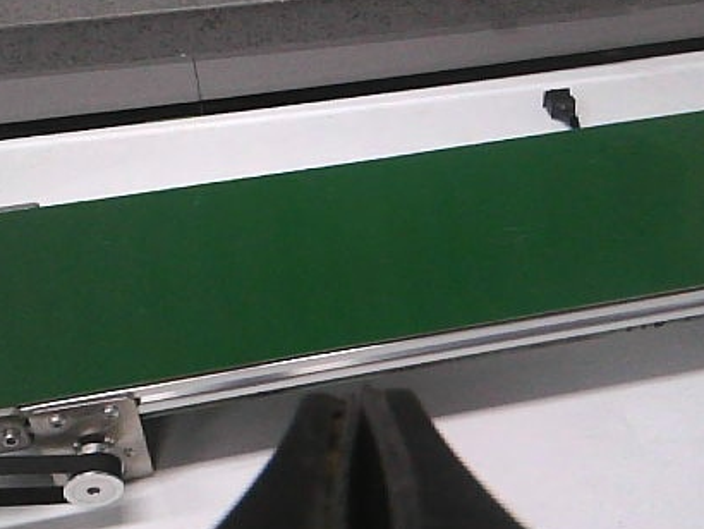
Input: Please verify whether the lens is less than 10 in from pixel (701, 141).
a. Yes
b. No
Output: b
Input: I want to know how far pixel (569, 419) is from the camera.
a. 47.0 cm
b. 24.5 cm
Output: a
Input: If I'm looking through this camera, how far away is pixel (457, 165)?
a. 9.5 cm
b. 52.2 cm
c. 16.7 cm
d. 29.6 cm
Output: b
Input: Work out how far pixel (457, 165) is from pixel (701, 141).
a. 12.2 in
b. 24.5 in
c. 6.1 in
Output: c
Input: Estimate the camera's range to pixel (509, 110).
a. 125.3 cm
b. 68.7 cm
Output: b
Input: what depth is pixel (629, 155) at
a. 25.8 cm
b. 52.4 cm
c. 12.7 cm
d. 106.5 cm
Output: b
